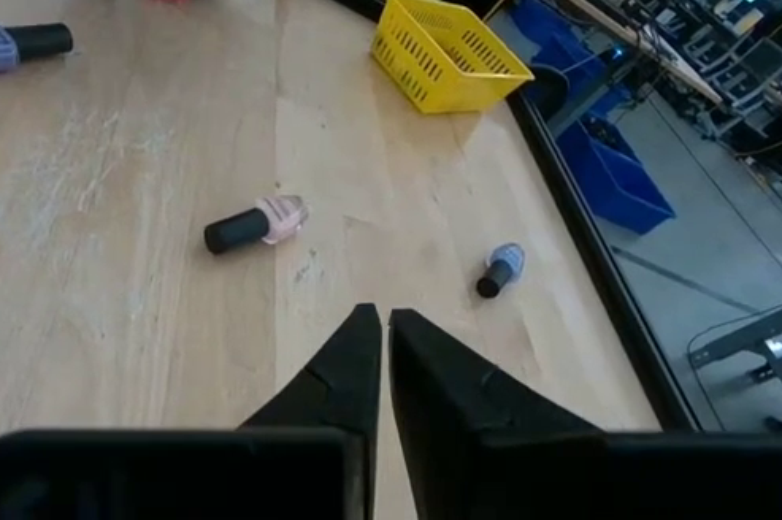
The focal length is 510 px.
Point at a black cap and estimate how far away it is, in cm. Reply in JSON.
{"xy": [45, 42], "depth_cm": 26.1}
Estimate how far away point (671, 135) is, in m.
4.75
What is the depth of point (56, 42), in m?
0.27
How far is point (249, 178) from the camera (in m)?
0.30
